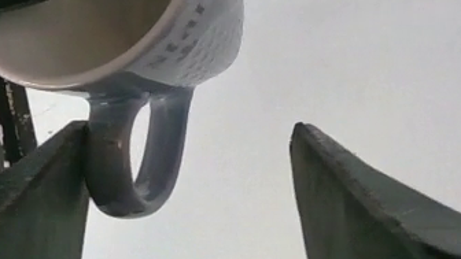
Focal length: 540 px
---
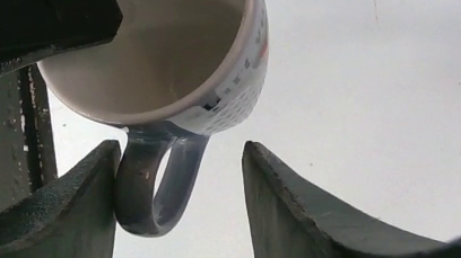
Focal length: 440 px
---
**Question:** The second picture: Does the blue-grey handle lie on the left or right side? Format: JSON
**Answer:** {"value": "left"}

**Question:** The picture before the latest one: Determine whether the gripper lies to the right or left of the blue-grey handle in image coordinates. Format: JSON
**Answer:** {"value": "right"}

